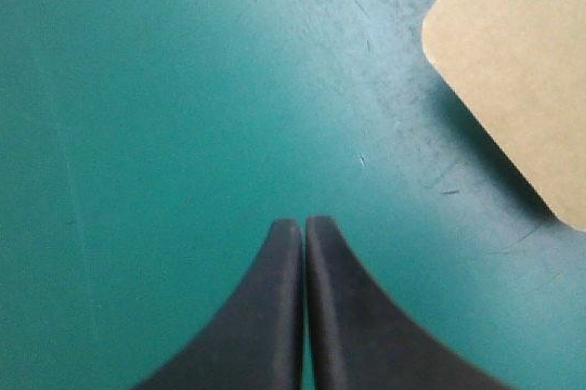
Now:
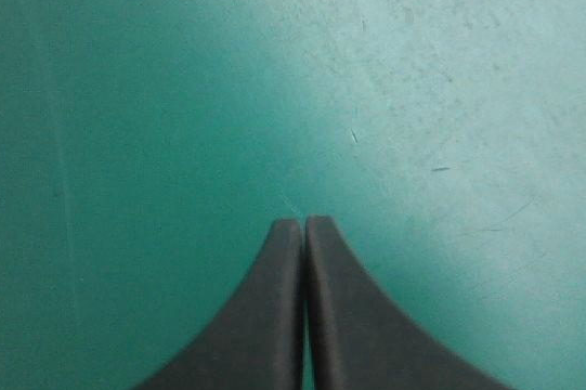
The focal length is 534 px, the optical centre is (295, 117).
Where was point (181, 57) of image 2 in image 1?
[185, 82]
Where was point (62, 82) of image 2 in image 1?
[67, 109]
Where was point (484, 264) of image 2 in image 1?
[496, 287]
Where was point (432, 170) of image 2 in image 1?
[442, 193]
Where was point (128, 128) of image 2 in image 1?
[136, 154]
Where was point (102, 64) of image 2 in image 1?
[106, 90]
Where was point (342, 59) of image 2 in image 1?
[348, 80]
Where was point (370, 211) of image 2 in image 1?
[381, 236]
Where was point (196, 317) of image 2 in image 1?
hidden
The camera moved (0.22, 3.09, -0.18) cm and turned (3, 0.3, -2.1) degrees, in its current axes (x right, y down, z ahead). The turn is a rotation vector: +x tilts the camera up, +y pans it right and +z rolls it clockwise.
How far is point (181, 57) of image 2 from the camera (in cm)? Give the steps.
In image 1: (185, 82)
Lens distortion: small
Corrected for the turn = (185, 82) rotated by (-3, -0.3, 2.1) degrees = (183, 106)
Disparity in y = 106 - 57 = 49 px
Pixels from centre = 106 - 117 = -11 px
Depth = (focal length * move down - pixels from centre * move ahead) / disparity = (534 * 3.09 - (-11) * (-0.18)) / 49 = (1650.06 - 1.98) / 49 = 1648.08 / 49 = 33.6 cm
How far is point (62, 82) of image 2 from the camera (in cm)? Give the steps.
In image 1: (67, 109)
Lens distortion: small
Corrected for the turn = (67, 109) rotated by (-3, -0.3, 2.1) degrees = (64, 129)
Disparity in y = 129 - 82 = 47 px
Pixels from centre = 129 - 117 = 12 px
Depth = (focal length * move down - pixels from centre * move ahead) / disparity = (534 * 3.09 - 12 * (-0.18)) / 47 = (1650.06 - (-2.16)) / 47 = 1652.22 / 47 = 35.2 cm
